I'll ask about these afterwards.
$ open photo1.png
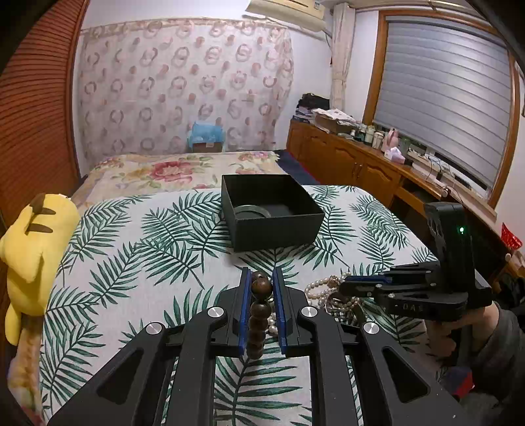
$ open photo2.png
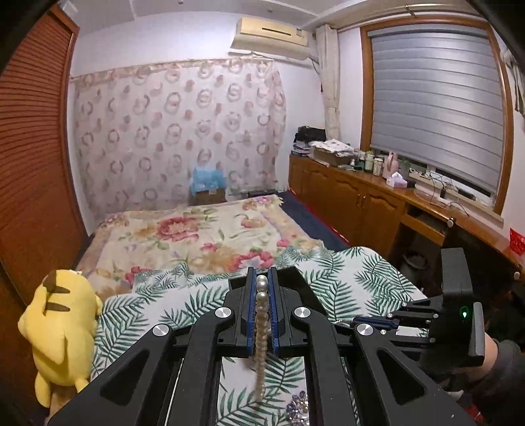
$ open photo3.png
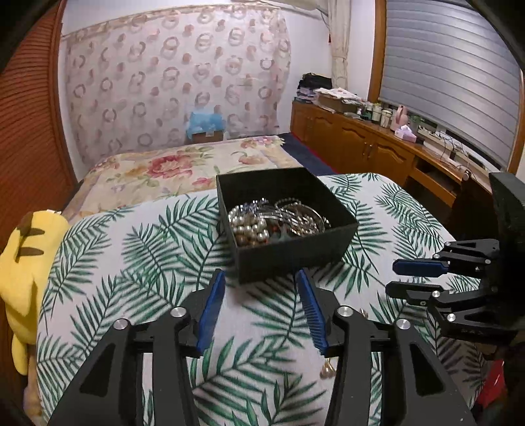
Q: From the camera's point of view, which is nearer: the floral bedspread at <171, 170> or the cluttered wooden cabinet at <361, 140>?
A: Pretty sure it's the floral bedspread.
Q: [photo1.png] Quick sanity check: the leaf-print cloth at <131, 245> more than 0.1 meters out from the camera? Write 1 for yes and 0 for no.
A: 1
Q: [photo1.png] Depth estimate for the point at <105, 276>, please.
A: 0.196 meters from the camera.
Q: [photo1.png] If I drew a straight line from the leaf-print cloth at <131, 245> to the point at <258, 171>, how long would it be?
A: Roughly 1.067 meters in a straight line.
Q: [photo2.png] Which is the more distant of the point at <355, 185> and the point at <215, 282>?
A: The point at <355, 185> sits farther back.
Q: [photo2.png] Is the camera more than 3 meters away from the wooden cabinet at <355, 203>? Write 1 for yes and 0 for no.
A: 0
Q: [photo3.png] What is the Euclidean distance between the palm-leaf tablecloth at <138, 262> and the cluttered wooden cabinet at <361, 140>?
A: approx 1.609 meters
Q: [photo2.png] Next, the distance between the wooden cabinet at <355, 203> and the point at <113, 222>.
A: Straight line: 1.832 meters.
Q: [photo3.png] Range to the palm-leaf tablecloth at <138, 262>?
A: It's about 0.202 meters away.
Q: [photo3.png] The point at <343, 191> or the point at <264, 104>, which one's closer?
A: I'd say the point at <343, 191>.
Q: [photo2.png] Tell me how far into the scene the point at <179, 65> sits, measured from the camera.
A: Roughly 1.411 meters from the viewpoint.
